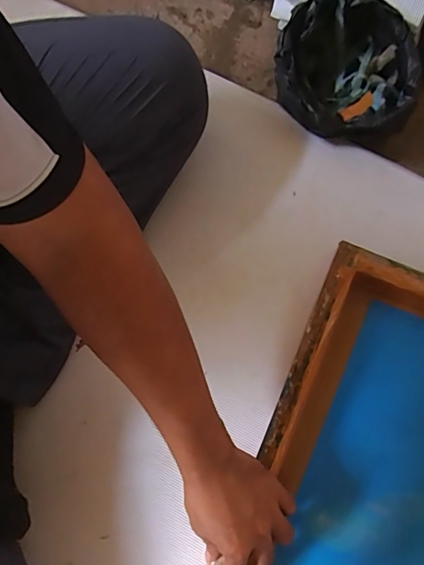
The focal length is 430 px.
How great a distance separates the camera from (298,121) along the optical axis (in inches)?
21.71

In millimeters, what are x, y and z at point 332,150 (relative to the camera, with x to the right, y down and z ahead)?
(162, -164, 559)

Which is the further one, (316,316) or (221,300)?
(221,300)

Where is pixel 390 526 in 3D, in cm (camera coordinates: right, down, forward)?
(20.6, 28.2, 45.0)

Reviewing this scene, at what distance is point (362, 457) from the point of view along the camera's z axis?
484 mm

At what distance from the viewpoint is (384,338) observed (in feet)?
1.64

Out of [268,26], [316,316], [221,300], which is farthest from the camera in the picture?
[268,26]

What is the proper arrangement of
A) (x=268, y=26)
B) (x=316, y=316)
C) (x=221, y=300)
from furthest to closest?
(x=268, y=26), (x=221, y=300), (x=316, y=316)

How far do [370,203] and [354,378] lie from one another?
22.0cm

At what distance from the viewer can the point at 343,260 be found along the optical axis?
0.49 m

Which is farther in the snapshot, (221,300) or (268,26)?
(268,26)

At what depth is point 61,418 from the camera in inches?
20.90

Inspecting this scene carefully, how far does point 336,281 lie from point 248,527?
0.28 metres

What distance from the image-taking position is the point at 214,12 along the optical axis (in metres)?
0.66

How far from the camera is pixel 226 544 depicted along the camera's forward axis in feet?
1.26

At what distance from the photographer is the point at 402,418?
0.48 metres

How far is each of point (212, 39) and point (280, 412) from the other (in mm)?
529

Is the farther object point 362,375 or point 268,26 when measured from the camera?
point 268,26

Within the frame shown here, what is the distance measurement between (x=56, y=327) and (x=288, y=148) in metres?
0.36

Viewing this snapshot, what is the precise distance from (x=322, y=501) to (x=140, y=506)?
215 mm

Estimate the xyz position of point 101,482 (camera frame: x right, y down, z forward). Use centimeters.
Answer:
(-12.5, 24.5, 51.1)

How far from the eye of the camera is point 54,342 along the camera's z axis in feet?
1.71

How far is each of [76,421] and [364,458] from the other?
1.148ft
